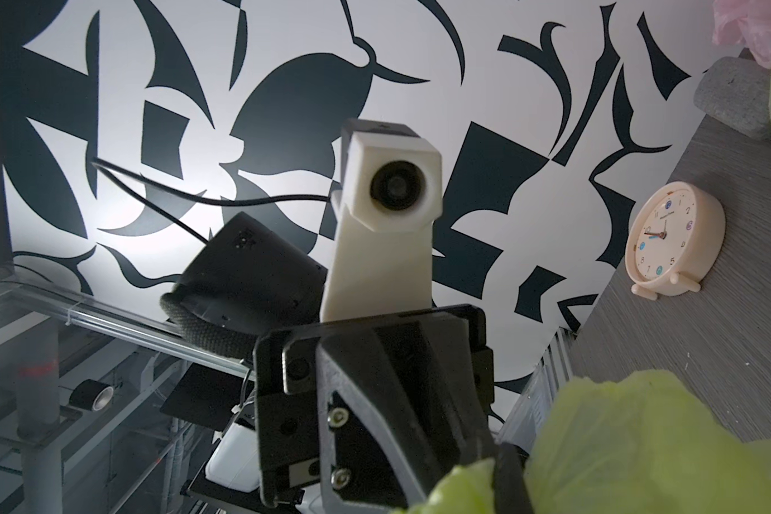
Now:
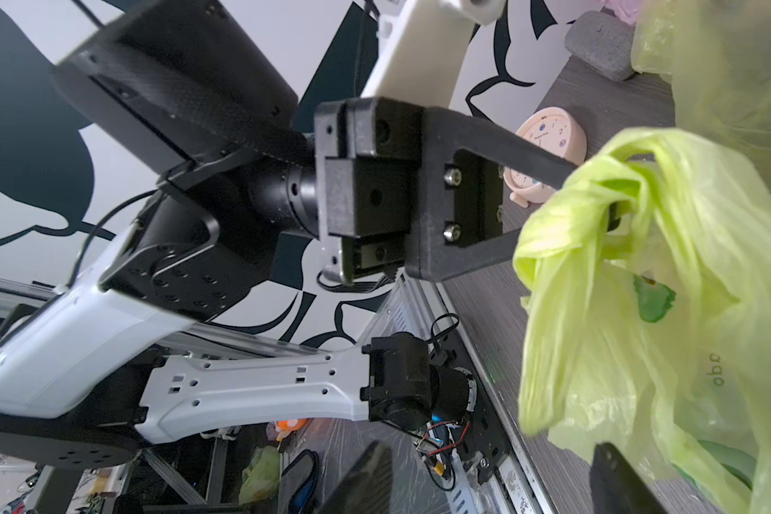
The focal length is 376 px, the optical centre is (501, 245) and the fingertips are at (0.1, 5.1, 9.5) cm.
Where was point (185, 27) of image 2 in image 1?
[215, 266]
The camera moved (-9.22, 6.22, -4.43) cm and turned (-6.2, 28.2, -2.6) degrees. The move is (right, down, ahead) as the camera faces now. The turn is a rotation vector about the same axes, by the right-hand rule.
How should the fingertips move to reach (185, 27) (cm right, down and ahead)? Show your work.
In image 1: (215, 266)
Lens distortion: small
Corrected for the turn = (215, 266) rotated by (6.2, -28.2, 2.6) degrees = (-324, 193)
Shift in x = -324 - 185 = -509 px
Pixels from centre = -324 - 501 = -825 px
Depth = (focal length × move right - pixels from centre × move ahead) / shift = (376 × (-9.22) - (-825) × (-4.43)) / (-509) = (-3466.72 - 3654.75) / (-509) = -7121.47 / (-509) = 14.0 cm
Right of the camera ≈ -11.8 cm
Down from the camera ≈ -7.6 cm
Offset = (right, down, depth) - fingertips = (-11.8, -7.6, 14.0) - (0.1, 5.1, 9.5) = (-11.9, -12.7, 4.5) cm
Would closing now pinch that exact spot? no
